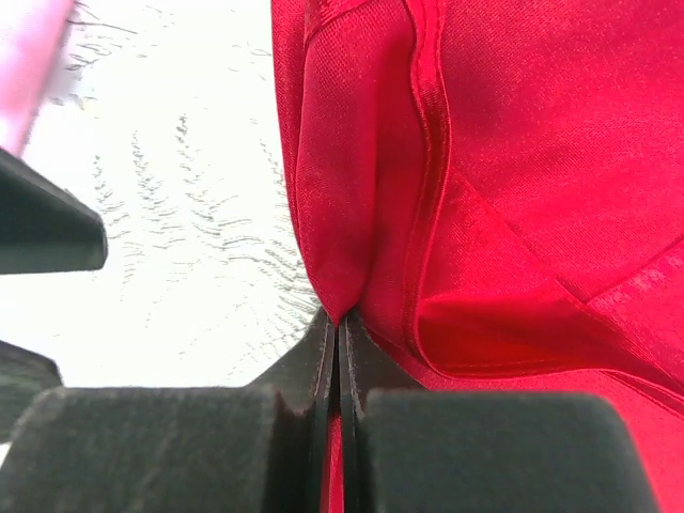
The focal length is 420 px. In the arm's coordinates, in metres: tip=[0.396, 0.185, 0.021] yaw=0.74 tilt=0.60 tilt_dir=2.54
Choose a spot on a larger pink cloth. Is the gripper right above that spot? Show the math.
Larger pink cloth: at (32, 24)
Where the gripper would land: (341, 307)
Gap right in the picture ≈ -0.098 m
Gap up in the picture ≈ 0.095 m
Picture right, in the arm's axes = (cos(yaw), sin(yaw)) = (cos(0.74), sin(0.74)) = (0.738, 0.674)
Picture up, in the arm's axes = (-sin(yaw), cos(yaw)) = (-0.674, 0.738)
Move = gap right × picture right + gap up × picture up = -0.098 × (0.738, 0.674) + 0.095 × (-0.674, 0.738) = (-0.136, 0.004) m
New position = tip + move = (0.396, 0.185) + (-0.136, 0.004) = (0.260, 0.189) m
Length of the move = √((-0.136)² + 0.004²) = 0.136 m
Lined up (within 0.02 m)? 0.136 ≥ 0.02, so no
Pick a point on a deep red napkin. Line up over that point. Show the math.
Deep red napkin: at (483, 152)
Where the gripper would land: (341, 307)
Gap right in the picture ≈ 0.044 m
Gap up in the picture ≈ 0.056 m
Picture right, in the arm's axes = (cos(yaw), sin(yaw)) = (cos(0.74), sin(0.74)) = (0.738, 0.674)
Picture up, in the arm's axes = (-sin(yaw), cos(yaw)) = (-0.674, 0.738)
Move = gap right × picture right + gap up × picture up = 0.044 × (0.738, 0.674) + 0.056 × (-0.674, 0.738) = (-0.005, 0.071) m
New position = tip + move = (0.396, 0.185) + (-0.005, 0.071) = (0.391, 0.256) m
Length of the move = √((-0.005)² + 0.071²) = 0.071 m
Lined up already (within 0.02 m)? 0.071 ≥ 0.02, so no
